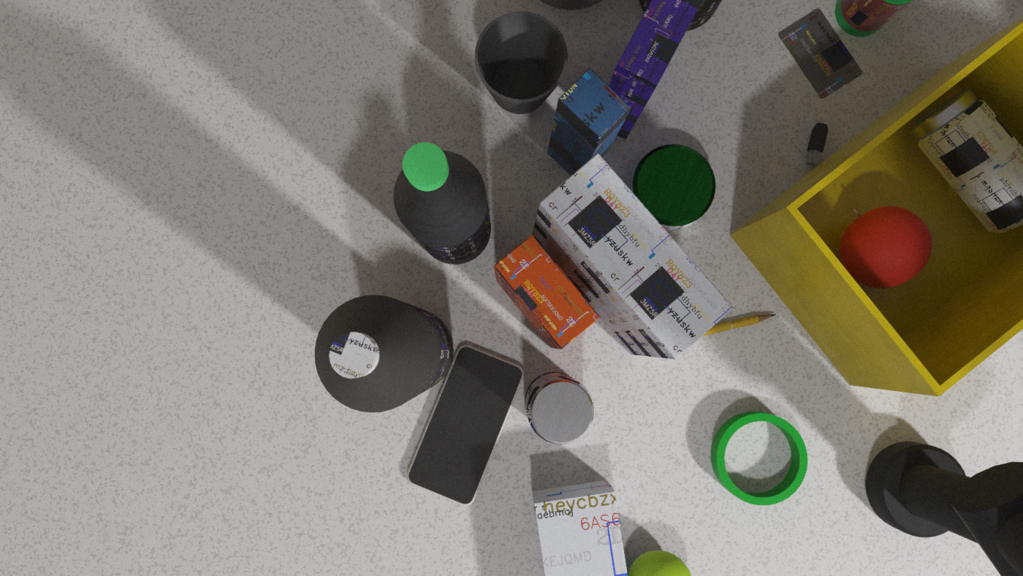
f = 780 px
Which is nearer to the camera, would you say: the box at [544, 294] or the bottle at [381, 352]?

The nearer one is the bottle.

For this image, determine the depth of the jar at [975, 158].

30.2 in from the camera.

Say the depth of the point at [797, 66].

About 33.1 in from the camera.

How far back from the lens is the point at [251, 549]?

Looks like 31.6 in.

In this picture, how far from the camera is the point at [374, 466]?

Close to 31.9 in.

